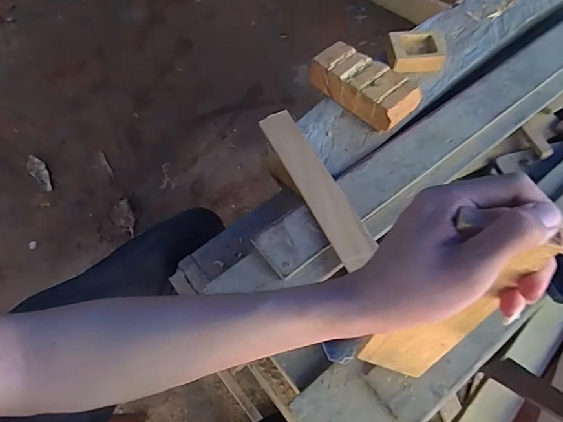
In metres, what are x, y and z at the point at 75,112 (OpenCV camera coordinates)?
(-0.783, -0.376, 1.478)

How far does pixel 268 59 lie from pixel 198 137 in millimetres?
498

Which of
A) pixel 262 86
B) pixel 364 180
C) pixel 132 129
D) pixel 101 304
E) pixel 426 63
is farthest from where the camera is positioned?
pixel 262 86

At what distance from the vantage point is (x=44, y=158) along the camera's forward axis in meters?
1.357

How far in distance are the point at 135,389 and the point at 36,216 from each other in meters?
1.184

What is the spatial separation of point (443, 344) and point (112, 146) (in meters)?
1.322

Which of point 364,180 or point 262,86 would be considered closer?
point 364,180

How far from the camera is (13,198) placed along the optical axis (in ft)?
4.187

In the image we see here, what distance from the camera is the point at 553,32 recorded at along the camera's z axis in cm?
67.1

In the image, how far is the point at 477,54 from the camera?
0.664m

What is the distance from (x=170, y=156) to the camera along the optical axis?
1.385 meters

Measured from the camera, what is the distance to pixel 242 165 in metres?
1.367

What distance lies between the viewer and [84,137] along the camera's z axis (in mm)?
1396

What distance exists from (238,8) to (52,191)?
1.099 meters

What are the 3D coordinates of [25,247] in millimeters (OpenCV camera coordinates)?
(-802, 113, 1204)

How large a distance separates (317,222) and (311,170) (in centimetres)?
7.8

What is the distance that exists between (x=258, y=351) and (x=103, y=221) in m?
1.113

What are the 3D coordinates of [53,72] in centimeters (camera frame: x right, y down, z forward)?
(-91.8, -56.0, 156.4)

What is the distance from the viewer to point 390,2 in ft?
5.669

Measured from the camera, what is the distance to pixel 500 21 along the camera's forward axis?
2.311ft

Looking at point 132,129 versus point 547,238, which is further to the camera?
point 132,129

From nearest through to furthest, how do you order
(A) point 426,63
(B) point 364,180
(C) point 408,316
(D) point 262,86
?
1. (C) point 408,316
2. (B) point 364,180
3. (A) point 426,63
4. (D) point 262,86

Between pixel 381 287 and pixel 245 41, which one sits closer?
pixel 381 287
